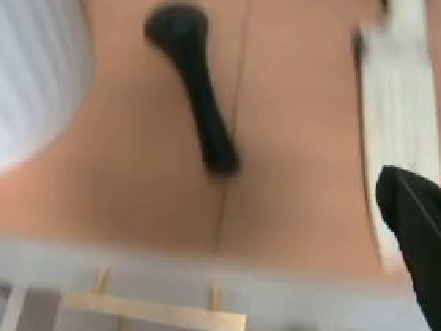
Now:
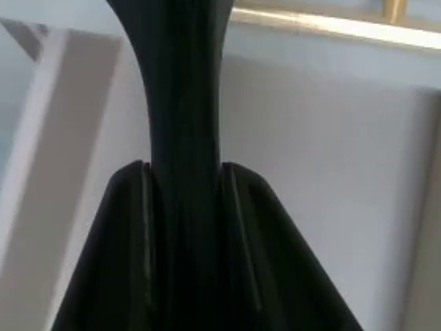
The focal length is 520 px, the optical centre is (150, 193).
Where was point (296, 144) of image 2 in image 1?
out of view
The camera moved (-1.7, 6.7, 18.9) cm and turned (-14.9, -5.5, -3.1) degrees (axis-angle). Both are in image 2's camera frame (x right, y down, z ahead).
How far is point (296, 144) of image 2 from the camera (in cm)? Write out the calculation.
In image 1: out of view, so can't triangulate
Depth by eye ≈ 50.8 cm
